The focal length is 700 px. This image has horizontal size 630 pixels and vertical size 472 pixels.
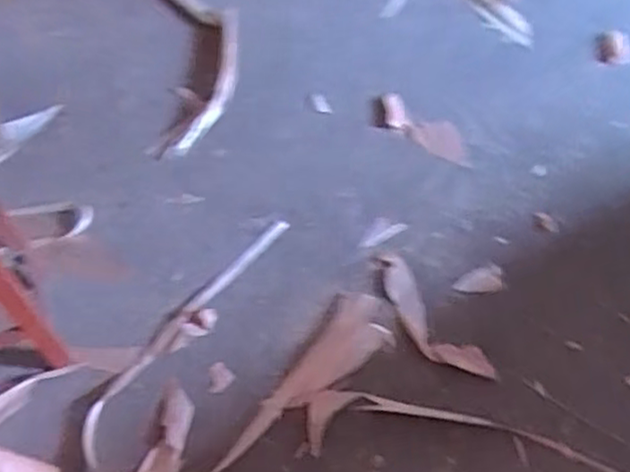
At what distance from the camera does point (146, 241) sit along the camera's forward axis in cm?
149.2

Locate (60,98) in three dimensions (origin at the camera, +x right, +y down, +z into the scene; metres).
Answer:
(-0.623, -0.336, 1.733)

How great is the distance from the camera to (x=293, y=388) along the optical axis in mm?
1282

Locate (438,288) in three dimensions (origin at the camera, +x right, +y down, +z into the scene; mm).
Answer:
(251, 106, 1407)

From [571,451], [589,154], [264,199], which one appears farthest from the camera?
[589,154]

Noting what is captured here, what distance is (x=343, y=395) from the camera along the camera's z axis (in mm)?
1281

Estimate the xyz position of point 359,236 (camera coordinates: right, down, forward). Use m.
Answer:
(0.096, 0.001, 1.506)

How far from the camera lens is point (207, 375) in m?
1.30

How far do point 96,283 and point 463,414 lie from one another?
77.5 centimetres

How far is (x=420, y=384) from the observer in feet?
4.21

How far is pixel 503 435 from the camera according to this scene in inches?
48.12

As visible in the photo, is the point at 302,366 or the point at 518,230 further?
the point at 518,230

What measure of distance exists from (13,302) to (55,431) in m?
0.26

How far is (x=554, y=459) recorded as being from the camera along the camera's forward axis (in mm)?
1203

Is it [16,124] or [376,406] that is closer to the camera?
[376,406]

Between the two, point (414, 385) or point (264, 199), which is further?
point (264, 199)

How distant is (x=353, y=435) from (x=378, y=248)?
396 millimetres

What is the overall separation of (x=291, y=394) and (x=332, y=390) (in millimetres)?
76

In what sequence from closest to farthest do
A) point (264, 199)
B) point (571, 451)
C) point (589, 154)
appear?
point (571, 451)
point (264, 199)
point (589, 154)

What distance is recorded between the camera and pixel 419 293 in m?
1.39

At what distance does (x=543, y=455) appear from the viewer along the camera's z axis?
120.7 cm

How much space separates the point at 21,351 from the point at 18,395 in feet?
0.27
